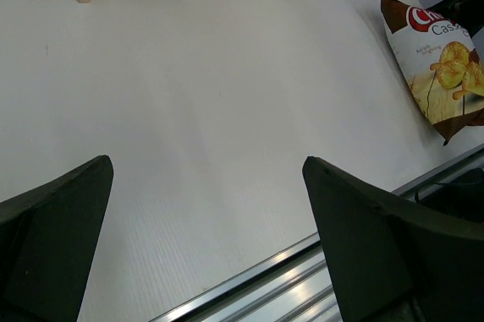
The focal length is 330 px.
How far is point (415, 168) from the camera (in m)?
0.539
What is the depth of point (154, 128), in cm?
39.5
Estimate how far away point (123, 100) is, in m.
0.393
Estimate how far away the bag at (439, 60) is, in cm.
59.3
